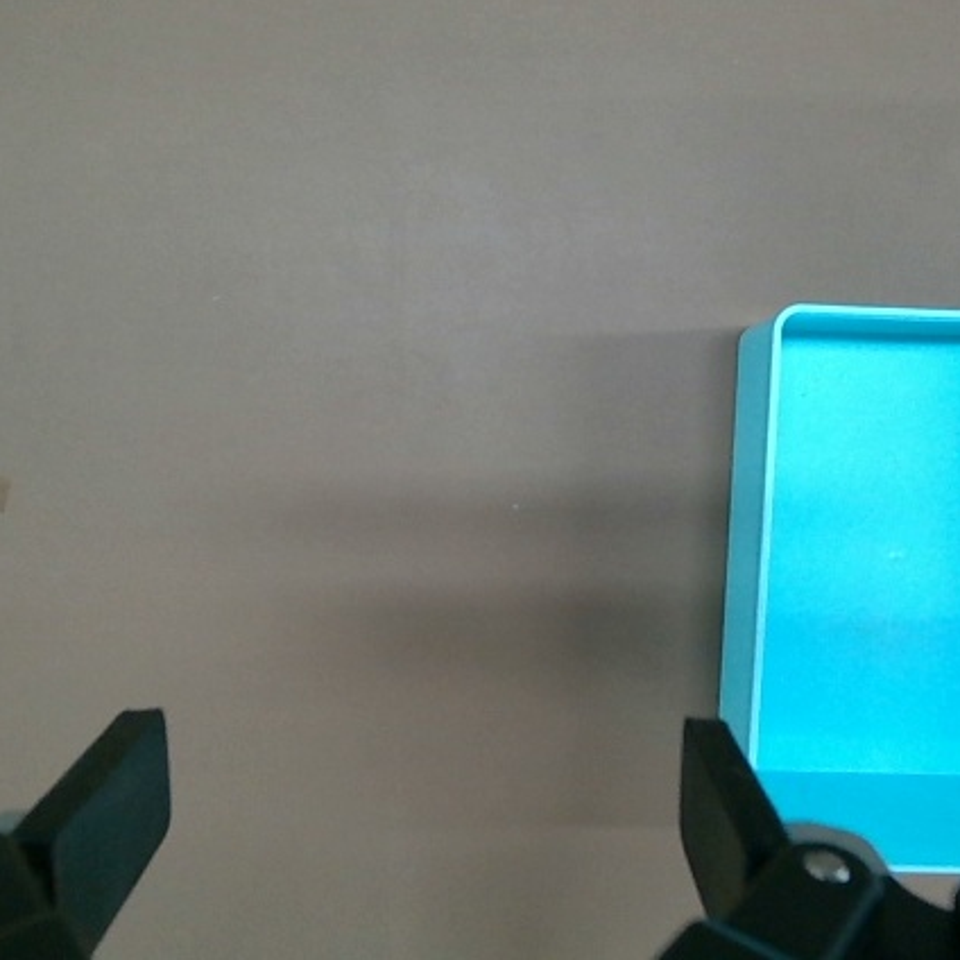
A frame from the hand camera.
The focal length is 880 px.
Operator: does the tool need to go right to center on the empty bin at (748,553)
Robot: yep
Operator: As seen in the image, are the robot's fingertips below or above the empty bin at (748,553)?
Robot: below
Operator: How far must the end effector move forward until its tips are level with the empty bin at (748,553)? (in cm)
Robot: 34.8
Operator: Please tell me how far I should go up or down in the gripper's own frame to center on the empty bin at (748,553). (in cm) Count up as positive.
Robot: -6.0
